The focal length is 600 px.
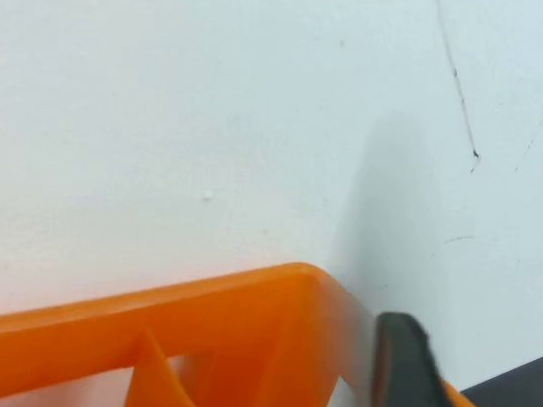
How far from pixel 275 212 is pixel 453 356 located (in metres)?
0.207

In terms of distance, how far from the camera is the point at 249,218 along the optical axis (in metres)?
0.243

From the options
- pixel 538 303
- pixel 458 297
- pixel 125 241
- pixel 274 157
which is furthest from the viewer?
pixel 538 303

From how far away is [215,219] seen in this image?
0.766ft

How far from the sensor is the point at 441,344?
377mm

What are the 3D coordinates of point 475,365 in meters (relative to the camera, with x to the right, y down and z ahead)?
(0.138, 0.110, 0.416)

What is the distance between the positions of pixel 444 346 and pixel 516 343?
8.6 centimetres

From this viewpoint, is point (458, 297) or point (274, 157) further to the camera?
point (458, 297)

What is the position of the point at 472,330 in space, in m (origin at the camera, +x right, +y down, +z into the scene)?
(0.129, 0.081, 0.392)

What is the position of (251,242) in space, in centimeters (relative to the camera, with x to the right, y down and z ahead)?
(-0.8, 1.6, 24.9)

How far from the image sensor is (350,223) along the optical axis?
0.279 meters

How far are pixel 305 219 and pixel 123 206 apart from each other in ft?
0.280

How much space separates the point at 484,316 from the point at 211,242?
23.1 centimetres

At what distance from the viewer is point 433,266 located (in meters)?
0.335

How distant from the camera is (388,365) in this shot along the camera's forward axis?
92 millimetres

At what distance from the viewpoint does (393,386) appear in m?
0.085

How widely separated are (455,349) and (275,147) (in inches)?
8.97

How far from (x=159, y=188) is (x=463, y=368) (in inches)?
11.05

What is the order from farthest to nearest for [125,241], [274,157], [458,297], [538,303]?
[538,303], [458,297], [274,157], [125,241]

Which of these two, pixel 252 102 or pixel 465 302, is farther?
pixel 465 302

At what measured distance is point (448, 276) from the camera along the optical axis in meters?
0.349

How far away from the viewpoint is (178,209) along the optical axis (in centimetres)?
22.0

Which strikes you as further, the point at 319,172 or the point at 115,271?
the point at 319,172
